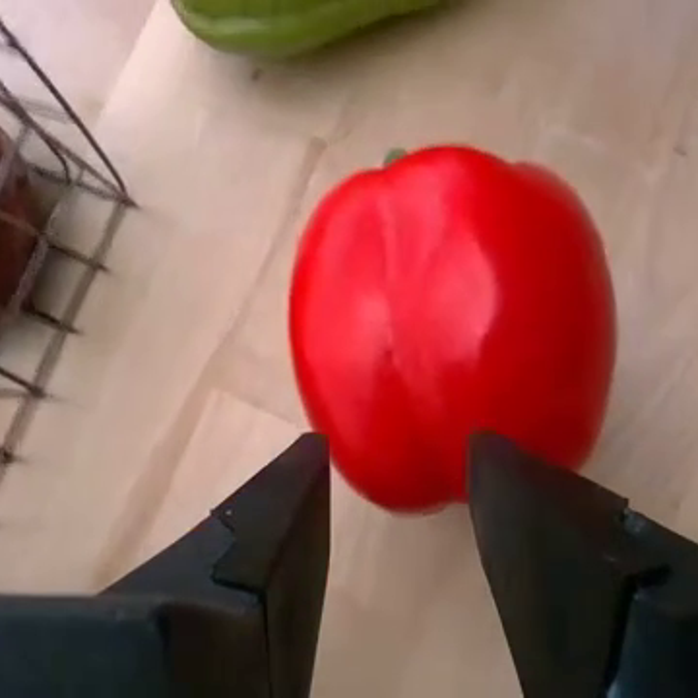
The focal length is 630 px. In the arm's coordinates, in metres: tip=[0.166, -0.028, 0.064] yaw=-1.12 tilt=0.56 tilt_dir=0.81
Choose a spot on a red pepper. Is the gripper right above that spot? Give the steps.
Red pepper: pixel (452, 293)
Going straight down, the gripper lands at: (404, 465)
Gap right in the picture ≈ 0.011 m
Gap up in the picture ≈ 0.032 m
Picture right, in the arm's axes = (cos(yaw), sin(yaw)) = (cos(-1.12), sin(-1.12)) = (0.436, -0.900)
Picture up, in the arm's axes = (-sin(yaw), cos(yaw)) = (0.900, 0.436)
Move = gap right × picture right + gap up × picture up = 0.011 × (0.436, -0.900) + 0.032 × (0.900, 0.436) = (0.034, 0.004) m
Target = tip + move = (0.166, -0.028) + (0.034, 0.004) = (0.200, -0.024) m
Length of the move = √(0.034² + 0.004²) = 0.034 m
Lined up (within 0.02 m)? 0.034 ≥ 0.02, so no
